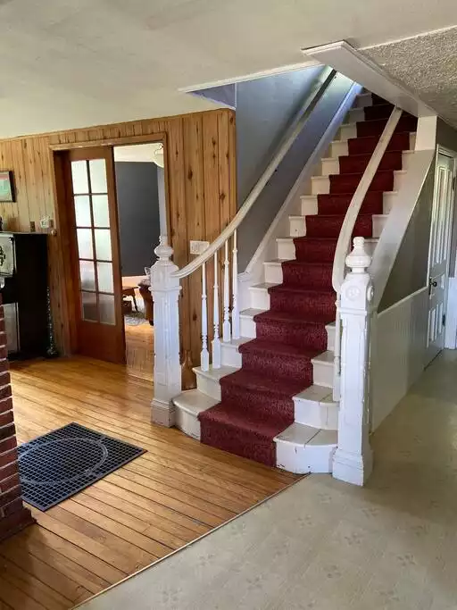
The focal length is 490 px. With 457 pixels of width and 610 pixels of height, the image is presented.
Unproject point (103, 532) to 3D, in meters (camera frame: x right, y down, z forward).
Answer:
(-0.60, 1.08, 2.34)

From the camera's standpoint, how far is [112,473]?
2.85m

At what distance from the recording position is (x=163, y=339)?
3.39 m

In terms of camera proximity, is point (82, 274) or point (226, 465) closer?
point (226, 465)

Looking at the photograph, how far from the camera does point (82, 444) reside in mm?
3197

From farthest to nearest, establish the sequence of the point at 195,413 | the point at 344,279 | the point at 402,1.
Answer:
the point at 195,413 > the point at 344,279 > the point at 402,1

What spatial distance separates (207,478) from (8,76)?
2.53 m

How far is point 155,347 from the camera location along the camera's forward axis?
345cm

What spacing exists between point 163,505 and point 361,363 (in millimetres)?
1259

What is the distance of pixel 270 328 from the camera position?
3561 millimetres

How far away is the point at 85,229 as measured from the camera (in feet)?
16.0

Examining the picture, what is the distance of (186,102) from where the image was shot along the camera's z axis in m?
3.30

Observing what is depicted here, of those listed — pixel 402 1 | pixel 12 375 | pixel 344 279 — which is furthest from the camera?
pixel 12 375

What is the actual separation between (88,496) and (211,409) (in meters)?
0.93

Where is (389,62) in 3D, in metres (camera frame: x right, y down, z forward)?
(0.77, -1.16, 2.35)

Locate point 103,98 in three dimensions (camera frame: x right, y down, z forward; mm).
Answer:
(-828, -1362, 3240)

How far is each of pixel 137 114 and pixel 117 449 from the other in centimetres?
244

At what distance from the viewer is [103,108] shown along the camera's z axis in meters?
3.56

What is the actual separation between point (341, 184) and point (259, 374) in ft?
6.55

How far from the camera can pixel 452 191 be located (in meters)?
4.56

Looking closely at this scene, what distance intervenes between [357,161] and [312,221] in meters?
0.82

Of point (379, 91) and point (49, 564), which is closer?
point (49, 564)

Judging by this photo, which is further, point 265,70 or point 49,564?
point 265,70
